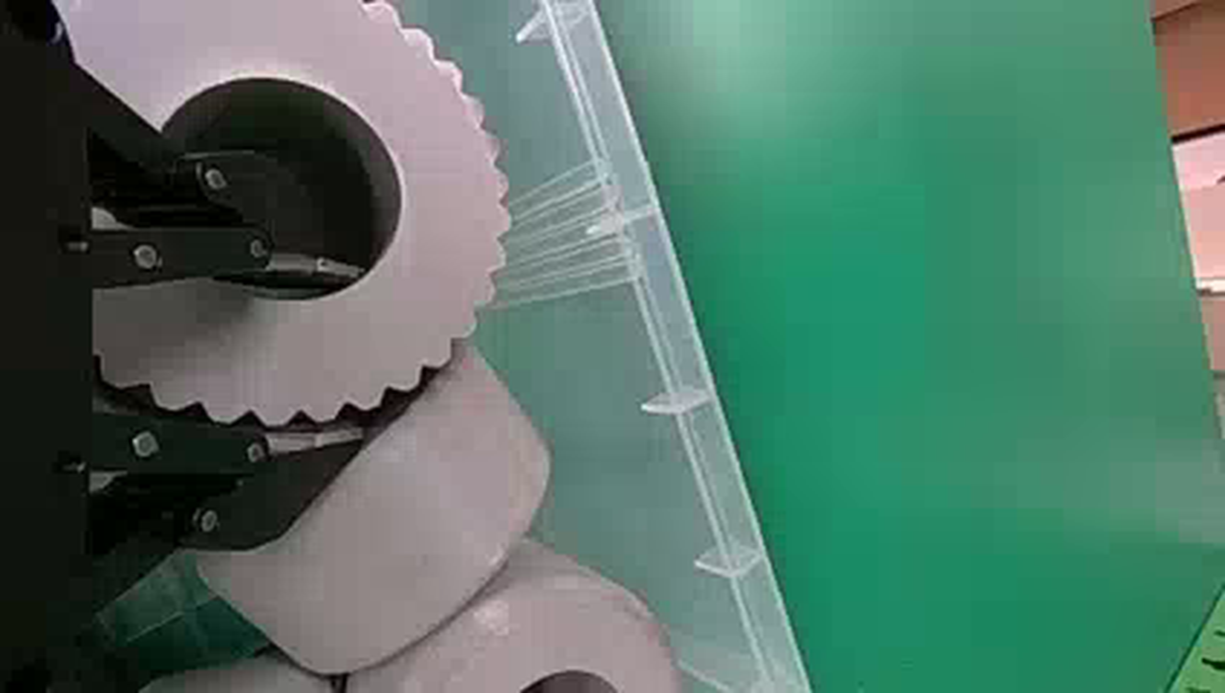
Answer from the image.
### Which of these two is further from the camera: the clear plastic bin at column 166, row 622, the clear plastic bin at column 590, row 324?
the clear plastic bin at column 166, row 622

